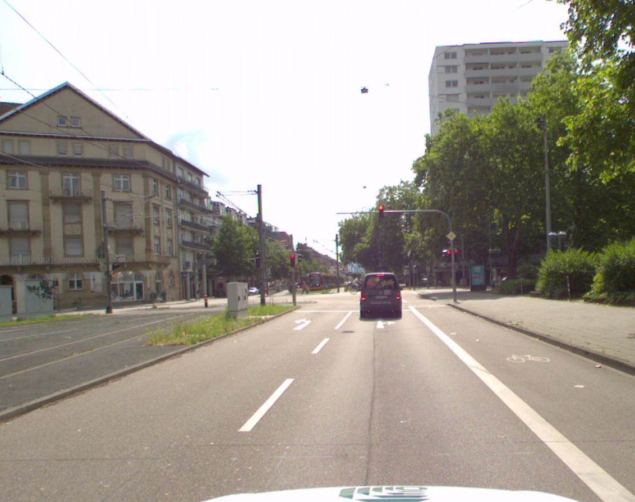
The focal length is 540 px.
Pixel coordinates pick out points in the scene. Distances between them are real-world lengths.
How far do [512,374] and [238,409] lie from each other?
14.3ft

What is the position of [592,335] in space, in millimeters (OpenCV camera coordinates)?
(6291, 1907, 11700)

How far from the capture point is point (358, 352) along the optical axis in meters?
11.5

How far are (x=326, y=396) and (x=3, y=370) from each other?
6.74 metres

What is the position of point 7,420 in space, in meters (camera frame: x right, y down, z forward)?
(-3.47, 1.92, 6.53)

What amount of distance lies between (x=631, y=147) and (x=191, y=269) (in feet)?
226

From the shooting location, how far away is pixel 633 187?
47147 mm

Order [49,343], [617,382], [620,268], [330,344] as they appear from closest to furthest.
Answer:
1. [617,382]
2. [330,344]
3. [49,343]
4. [620,268]

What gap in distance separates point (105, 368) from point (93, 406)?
115 inches

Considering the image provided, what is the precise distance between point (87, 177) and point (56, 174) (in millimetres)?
2954

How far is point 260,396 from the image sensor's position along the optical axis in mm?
7466

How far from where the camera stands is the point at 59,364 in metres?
10.8

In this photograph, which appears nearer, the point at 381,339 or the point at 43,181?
the point at 381,339

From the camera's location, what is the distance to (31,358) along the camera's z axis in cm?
1211

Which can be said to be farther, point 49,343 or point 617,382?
point 49,343

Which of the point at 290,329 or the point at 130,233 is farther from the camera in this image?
the point at 130,233

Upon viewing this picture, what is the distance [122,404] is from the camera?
716cm

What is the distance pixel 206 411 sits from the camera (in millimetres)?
6681

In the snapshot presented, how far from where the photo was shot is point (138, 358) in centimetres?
1101

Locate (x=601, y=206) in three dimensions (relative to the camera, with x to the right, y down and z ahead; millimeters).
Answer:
(27289, -4145, 49469)

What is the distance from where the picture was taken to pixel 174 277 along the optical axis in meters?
71.4

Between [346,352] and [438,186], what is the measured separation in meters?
45.9

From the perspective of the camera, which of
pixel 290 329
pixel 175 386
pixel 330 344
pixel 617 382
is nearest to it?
pixel 617 382
